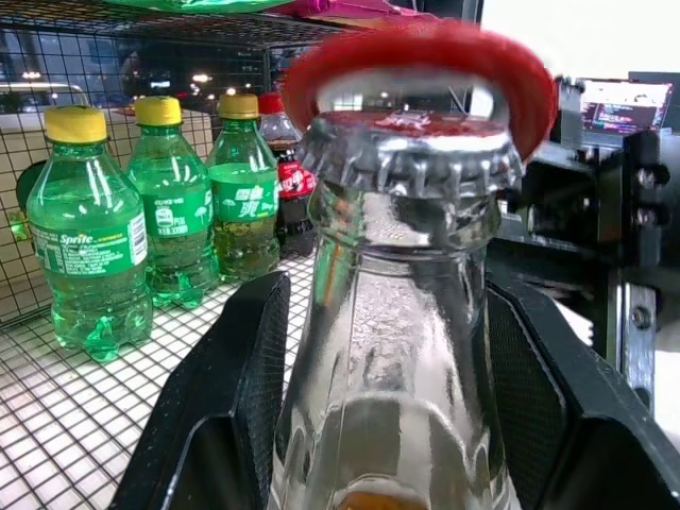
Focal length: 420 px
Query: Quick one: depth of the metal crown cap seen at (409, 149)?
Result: Roughly 0.061 m.
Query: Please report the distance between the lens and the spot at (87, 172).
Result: Its depth is about 0.248 m.
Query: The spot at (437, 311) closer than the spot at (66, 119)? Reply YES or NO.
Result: YES
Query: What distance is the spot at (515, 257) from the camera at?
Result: The camera is 0.124 m from the spot at (515, 257).
